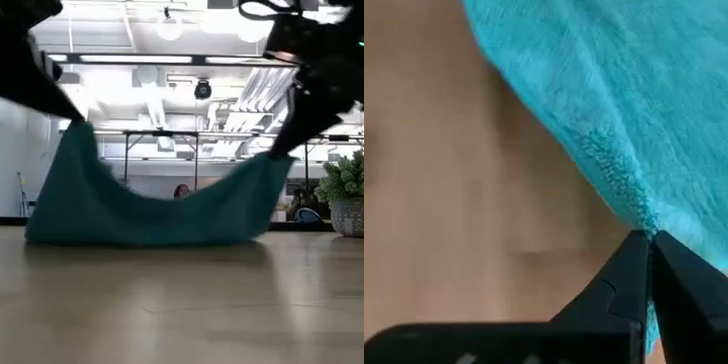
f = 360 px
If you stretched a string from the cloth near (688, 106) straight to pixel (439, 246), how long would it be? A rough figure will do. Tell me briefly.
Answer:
About 154 mm.
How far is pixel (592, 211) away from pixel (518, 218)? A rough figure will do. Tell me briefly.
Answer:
Best guess: 42 mm.
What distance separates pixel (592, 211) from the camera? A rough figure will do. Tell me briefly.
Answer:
Pixel (592, 211) sits about 208 mm away.
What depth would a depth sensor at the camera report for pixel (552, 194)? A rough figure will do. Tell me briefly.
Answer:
209 mm.
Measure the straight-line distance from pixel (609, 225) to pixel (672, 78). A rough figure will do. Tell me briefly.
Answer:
That's roughly 93 mm.
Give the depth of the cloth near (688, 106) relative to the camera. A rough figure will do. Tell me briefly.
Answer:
196 mm from the camera.
